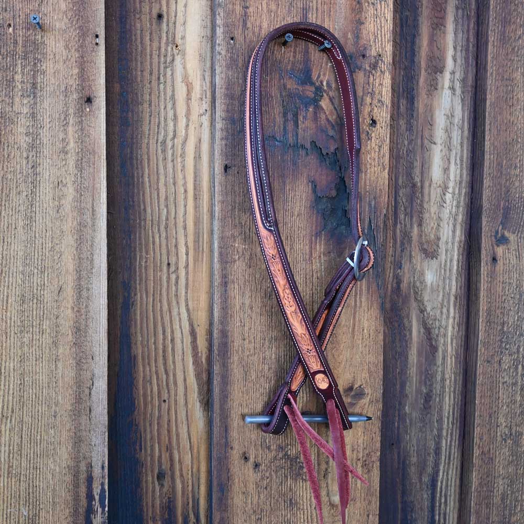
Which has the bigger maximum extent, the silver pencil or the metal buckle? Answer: the silver pencil
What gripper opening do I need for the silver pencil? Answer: about 0.8 centimetres
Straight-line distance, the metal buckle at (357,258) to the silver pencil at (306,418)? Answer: about 18.8 centimetres
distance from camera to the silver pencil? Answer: about 79.4 centimetres
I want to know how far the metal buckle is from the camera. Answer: about 76.8 centimetres
